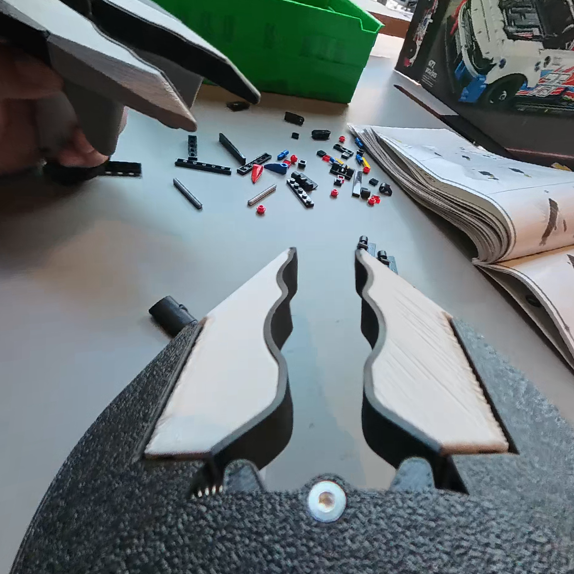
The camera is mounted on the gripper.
> Need to know the nearer one: the spot at pixel (245, 408) or the spot at pixel (524, 177).
spot at pixel (245, 408)
> Is the spot at pixel (14, 308) more in the foreground than the spot at pixel (558, 427)? (yes/no)
no
> What's the depth of the spot at pixel (306, 68) in this frame (m)?
0.44
> Depth reading at the spot at pixel (524, 199) (m)?
0.27
> What's the range from the camera to the spot at pixel (504, 168) (m)?
0.35
> The spot at pixel (306, 68) is how far from the spot at pixel (245, 408) (m)?
0.48
